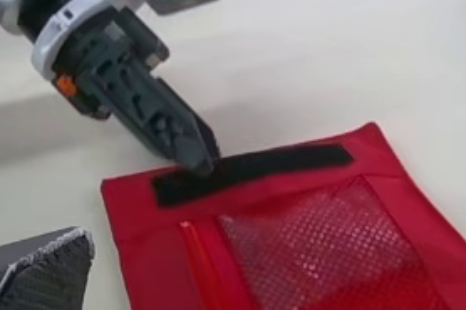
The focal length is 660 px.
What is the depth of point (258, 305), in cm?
31.5
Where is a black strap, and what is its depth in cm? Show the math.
Location: (176, 188)
Endpoints: (156, 192), (343, 147)
Span in the image = √((343 − 156)² + (192 − 147)²) = 192 px
Actual span ≈ 12.0 cm
Depth = focal length × actual span / span in the image = 660 × 12.0 / 192 = 41.2 cm
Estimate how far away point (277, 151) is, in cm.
40.6
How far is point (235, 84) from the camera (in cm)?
46.1
